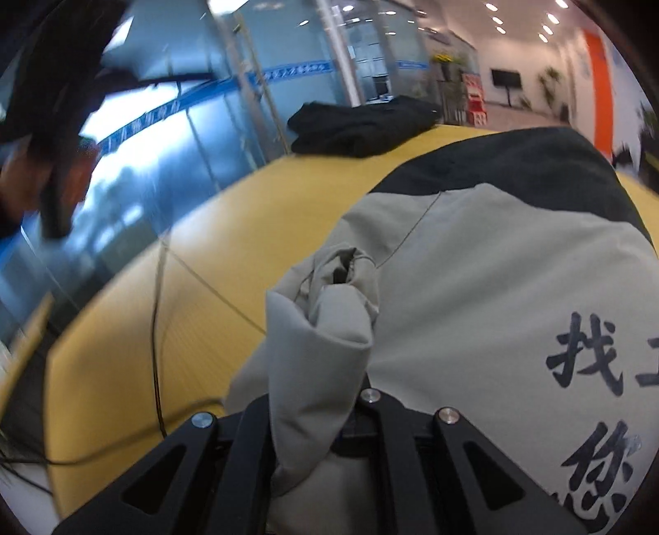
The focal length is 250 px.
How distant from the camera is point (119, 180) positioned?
93.5 cm

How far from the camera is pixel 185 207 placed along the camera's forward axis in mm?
1294

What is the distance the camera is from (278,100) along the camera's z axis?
4.506 ft

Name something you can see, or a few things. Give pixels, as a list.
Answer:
- thin black cable (153, 325)

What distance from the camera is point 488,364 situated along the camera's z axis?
0.309ft

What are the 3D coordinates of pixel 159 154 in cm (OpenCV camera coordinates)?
(-88.0, -70.2, 104.7)

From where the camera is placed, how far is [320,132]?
479 millimetres

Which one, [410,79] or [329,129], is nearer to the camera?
[329,129]

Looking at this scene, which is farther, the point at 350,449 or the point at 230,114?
the point at 230,114

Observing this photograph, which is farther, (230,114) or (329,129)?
(230,114)

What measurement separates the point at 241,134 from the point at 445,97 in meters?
3.539

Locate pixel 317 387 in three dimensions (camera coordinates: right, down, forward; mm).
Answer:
(-1, 29, 65)

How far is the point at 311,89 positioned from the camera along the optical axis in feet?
4.982

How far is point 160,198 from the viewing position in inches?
45.49

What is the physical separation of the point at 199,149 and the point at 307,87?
3.138 feet

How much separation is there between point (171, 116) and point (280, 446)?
1563 millimetres

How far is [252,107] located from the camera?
1.224m

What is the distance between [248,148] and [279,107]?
1.261ft
